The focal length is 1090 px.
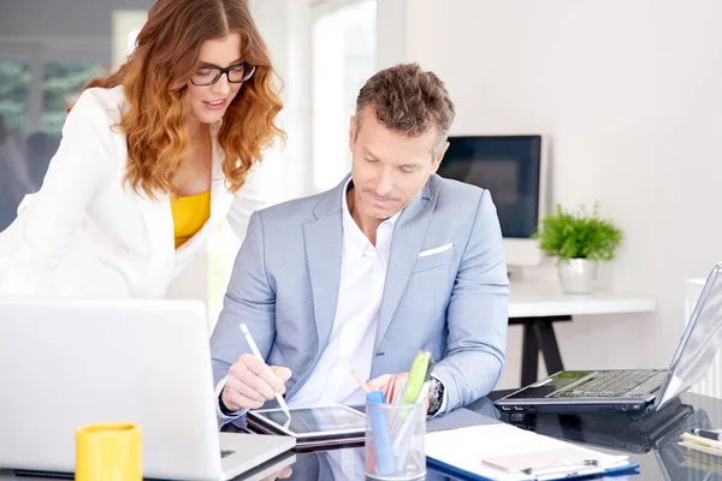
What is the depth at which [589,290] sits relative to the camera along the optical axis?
3570 millimetres

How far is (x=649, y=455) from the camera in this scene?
153 centimetres

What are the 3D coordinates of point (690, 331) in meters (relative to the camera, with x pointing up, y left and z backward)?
(-0.14, -0.51, -1.68)

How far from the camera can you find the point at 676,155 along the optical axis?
3.34 m

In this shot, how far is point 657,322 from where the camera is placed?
11.4 ft

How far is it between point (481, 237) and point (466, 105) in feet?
8.19

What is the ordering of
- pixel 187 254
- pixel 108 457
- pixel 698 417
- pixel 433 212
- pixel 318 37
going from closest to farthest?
1. pixel 108 457
2. pixel 698 417
3. pixel 433 212
4. pixel 187 254
5. pixel 318 37

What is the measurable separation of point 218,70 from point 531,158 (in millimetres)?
1845

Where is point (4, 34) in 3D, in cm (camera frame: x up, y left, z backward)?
(114, 197, -601)

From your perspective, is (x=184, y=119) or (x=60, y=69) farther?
(x=60, y=69)

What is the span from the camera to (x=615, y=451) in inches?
60.7

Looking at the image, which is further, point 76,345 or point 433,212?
point 433,212

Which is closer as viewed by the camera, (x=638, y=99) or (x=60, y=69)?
(x=638, y=99)

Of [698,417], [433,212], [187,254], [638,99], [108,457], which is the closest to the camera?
[108,457]

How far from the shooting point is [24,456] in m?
1.36

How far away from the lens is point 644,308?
346cm

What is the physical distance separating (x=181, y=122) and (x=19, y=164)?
3.98 m

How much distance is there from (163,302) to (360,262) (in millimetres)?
893

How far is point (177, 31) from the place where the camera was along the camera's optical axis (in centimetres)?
225

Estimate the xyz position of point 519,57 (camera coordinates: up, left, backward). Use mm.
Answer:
(702, -605, -4160)

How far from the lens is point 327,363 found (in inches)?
81.2

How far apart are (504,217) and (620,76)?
2.26 ft

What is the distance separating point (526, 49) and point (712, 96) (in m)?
1.06
